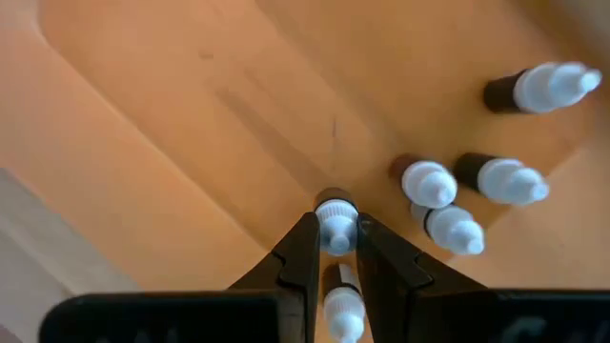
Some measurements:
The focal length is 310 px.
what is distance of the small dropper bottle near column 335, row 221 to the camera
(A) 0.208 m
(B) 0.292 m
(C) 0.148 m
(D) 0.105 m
D
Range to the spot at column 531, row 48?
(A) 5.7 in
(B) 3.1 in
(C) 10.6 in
A
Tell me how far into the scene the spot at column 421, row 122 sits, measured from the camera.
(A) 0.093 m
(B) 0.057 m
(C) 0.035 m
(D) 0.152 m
D
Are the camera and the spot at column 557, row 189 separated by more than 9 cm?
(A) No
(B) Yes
B
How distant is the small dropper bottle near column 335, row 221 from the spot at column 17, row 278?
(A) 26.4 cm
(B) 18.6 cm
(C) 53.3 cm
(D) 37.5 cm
B
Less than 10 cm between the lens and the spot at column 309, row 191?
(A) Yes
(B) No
B
